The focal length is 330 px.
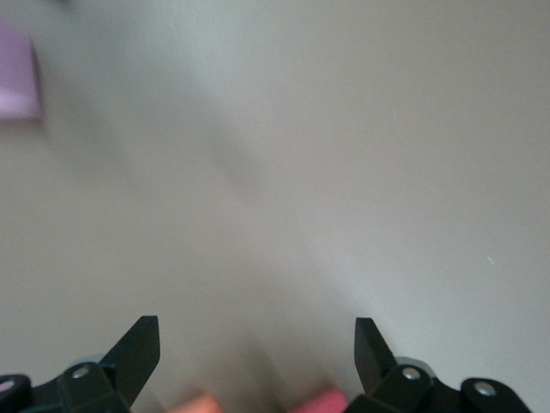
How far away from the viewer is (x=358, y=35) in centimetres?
31.3

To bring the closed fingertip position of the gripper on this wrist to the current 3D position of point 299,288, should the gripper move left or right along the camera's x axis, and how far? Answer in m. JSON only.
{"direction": "right", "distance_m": 0.033}

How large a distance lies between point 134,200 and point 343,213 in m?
0.205

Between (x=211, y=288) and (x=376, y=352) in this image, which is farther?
(x=211, y=288)

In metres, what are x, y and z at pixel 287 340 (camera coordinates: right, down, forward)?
(0.010, 0.135, 0.345)

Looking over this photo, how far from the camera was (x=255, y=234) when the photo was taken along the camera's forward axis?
0.332 metres

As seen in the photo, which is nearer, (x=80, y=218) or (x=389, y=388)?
(x=389, y=388)

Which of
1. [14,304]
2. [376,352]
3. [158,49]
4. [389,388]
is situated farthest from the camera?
[14,304]

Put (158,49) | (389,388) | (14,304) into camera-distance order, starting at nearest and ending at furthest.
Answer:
1. (389,388)
2. (158,49)
3. (14,304)

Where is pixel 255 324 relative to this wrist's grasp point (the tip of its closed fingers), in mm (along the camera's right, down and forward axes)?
(-12, 56, 178)

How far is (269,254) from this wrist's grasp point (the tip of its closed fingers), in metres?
0.171

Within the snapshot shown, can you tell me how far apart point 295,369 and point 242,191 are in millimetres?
194

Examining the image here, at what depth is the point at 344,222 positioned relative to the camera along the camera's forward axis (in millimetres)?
334

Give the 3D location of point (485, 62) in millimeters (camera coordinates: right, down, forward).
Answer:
(203, -144, 321)

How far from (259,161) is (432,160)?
0.172 meters

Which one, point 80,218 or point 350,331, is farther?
point 350,331

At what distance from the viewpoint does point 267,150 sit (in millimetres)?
322

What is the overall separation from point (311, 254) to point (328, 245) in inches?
0.76

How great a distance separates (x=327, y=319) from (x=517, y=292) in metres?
0.206

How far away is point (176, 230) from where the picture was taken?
1.074ft

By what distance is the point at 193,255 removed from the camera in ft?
1.087

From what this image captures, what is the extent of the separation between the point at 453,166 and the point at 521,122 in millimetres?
80

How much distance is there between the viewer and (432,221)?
33.9cm

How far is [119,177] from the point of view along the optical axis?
0.319 meters

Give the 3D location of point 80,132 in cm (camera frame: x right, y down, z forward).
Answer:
(-18.6, -7.4, 31.2)

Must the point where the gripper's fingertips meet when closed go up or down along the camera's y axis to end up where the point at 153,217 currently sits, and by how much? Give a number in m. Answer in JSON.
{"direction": "up", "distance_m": 0.055}

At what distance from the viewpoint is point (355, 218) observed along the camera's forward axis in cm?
33.4
